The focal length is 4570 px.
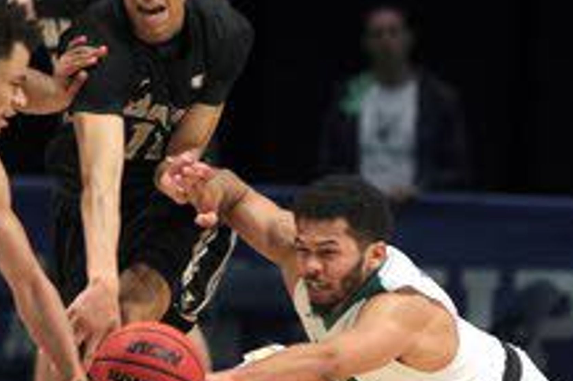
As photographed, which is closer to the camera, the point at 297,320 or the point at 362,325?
the point at 362,325

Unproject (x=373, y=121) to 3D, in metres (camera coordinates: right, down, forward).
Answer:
(0.37, -0.29, 19.18)

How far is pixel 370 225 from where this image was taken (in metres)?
11.1

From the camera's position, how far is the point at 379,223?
11.1 meters

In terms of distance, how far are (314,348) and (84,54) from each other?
212 cm

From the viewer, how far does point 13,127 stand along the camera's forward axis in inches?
872

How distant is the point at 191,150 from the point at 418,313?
88.5 inches

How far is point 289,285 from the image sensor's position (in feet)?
40.2

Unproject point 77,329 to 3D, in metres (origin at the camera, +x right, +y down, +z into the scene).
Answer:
(-0.53, 0.35, 11.52)

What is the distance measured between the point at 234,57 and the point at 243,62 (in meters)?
0.18

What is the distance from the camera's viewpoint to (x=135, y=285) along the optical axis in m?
13.3

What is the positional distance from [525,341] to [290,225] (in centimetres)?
581

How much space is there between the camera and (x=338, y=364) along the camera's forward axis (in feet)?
34.9

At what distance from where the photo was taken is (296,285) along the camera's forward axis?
11.8m

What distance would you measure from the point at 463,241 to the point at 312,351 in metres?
7.52

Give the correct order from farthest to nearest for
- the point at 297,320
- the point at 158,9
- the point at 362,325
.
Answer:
1. the point at 297,320
2. the point at 158,9
3. the point at 362,325

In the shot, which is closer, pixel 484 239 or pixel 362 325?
pixel 362 325

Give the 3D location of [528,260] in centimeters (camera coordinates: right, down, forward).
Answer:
(96, 28, 1806)

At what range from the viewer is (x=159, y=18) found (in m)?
12.9

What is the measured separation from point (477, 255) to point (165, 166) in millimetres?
6206

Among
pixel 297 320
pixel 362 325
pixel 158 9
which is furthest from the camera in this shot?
pixel 297 320

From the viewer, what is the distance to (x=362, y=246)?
1108 centimetres
